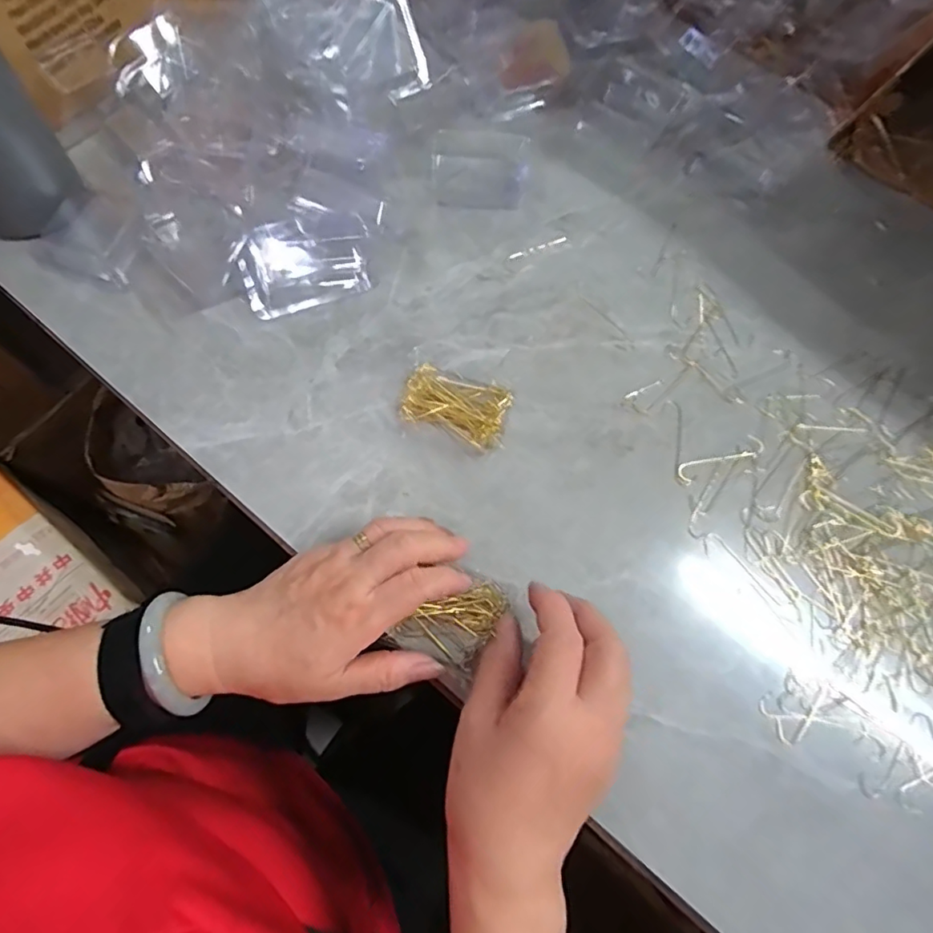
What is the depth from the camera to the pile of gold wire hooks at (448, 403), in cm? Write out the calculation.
Opposite edges: (402, 389), (504, 423)
Physical span across the view ≈ 7.4 cm
Span in pixels = √((504 − 402)² + (423 − 389)²) = 108 px
Focal length ≈ 540 px
Distance from the camera = focal length × physical span ÷ span in pixels = 540 × 7.4 ÷ 108 = 37.0 cm
